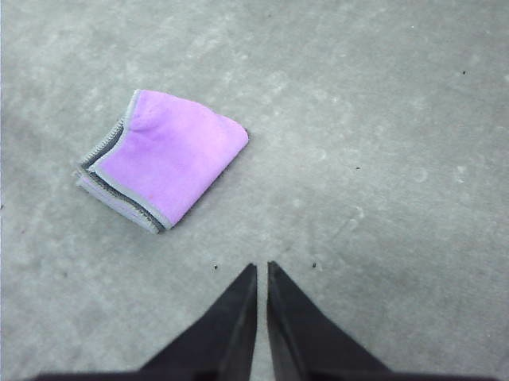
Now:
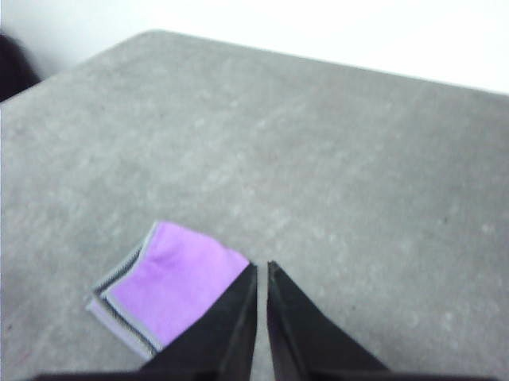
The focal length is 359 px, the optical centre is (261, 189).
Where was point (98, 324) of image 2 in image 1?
[91, 198]
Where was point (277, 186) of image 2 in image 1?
[273, 47]
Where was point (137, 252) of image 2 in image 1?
[121, 124]
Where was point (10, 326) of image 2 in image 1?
[2, 206]
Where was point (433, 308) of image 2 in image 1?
[443, 162]
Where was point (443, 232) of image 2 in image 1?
[460, 84]
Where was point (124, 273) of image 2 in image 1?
[111, 146]
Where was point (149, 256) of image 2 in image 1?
[135, 127]
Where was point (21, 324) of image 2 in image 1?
[11, 203]
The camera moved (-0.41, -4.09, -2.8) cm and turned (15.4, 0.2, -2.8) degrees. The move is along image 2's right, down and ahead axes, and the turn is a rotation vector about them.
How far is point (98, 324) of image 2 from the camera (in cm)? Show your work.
Same point in image 1: (91, 198)
Lens distortion: small
Corrected for the turn = (91, 198) rotated by (-15.4, -0.2, 2.8) degrees = (80, 289)
Shift in y = 289 - 324 = -35 px
Pixels from centre = 289 - 189 = 100 px
Depth = (focal length * move down - pixels from centre * move ahead) / shift = (359 * (-4.09) - 100 * (-2.8)) / (-35) = (-1468.31 - (-280)) / (-35) = -1188.31 / (-35) = 34.0 cm
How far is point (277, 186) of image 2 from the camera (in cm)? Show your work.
Same point in image 1: (273, 47)
Lens distortion: small
Corrected for the turn = (273, 47) rotated by (-15.4, -0.2, 2.8) degrees = (275, 151)
Shift in y = 151 - 186 = -35 px
Pixels from centre = 151 - 189 = -38 px
Depth = (focal length * move down - pixels from centre * move ahead) / shift = (359 * (-4.09) - (-38) * (-2.8)) / (-35) = (-1468.31 - 106.4) / (-35) = -1574.71 / (-35) = 45.0 cm
